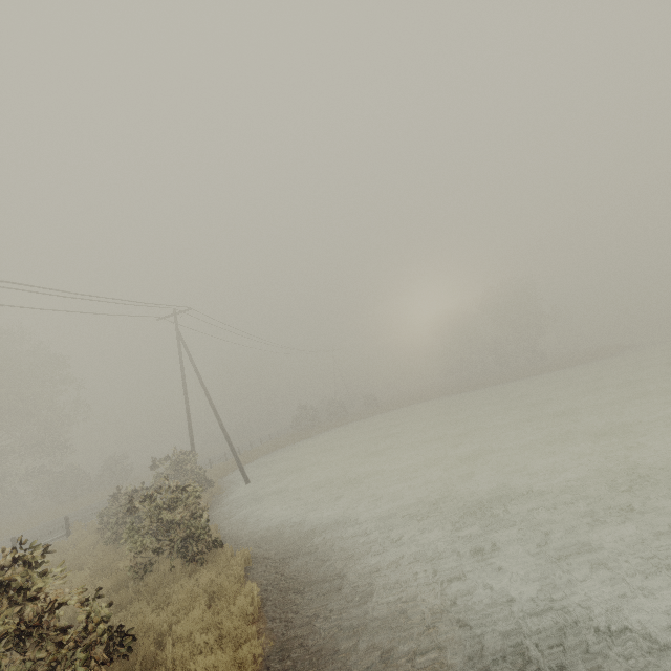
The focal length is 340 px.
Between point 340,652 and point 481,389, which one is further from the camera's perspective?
point 481,389

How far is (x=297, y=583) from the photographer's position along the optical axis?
7.59 metres

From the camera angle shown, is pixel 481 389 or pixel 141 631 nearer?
pixel 141 631

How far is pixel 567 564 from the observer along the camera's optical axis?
6113mm

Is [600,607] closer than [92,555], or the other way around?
[600,607]

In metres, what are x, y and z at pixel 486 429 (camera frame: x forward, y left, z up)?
(19.75, -8.92, -5.52)

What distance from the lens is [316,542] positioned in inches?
377

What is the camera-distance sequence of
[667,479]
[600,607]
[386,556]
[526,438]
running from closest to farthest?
[600,607], [386,556], [667,479], [526,438]

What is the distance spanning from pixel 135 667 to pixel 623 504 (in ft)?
33.4

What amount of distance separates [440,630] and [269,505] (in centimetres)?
1093

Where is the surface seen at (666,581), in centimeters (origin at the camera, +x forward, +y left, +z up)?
(518, -511, -380)

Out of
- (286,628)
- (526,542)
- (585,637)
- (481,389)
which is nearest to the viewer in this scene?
(585,637)

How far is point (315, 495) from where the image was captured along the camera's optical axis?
14.7m

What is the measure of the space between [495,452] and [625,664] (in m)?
11.3

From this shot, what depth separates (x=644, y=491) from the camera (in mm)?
8133

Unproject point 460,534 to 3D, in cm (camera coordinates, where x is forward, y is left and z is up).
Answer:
(813, -304, -482)

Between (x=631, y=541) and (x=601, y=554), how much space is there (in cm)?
73

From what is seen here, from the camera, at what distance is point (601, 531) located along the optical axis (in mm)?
6906

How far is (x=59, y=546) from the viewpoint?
47.5ft

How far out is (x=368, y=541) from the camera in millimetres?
8859

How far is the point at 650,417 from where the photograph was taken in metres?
14.2
